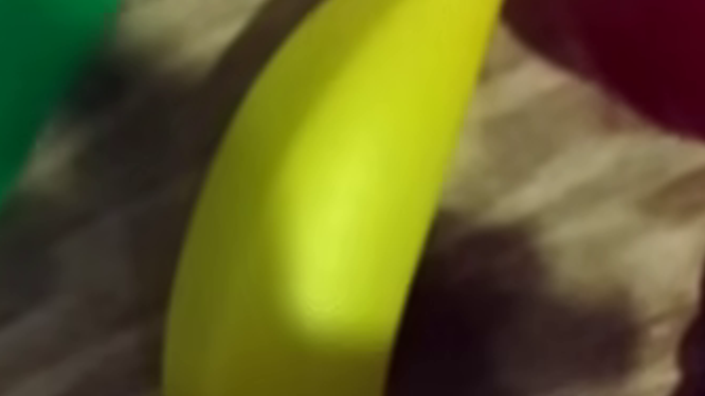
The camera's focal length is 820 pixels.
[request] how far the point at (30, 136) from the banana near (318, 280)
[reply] 1.5 inches
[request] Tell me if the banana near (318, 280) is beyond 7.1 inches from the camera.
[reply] No
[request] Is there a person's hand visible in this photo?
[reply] No, there is no hand in view.
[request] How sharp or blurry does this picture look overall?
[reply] Quite blurry and soft
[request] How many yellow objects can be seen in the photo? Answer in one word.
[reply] One
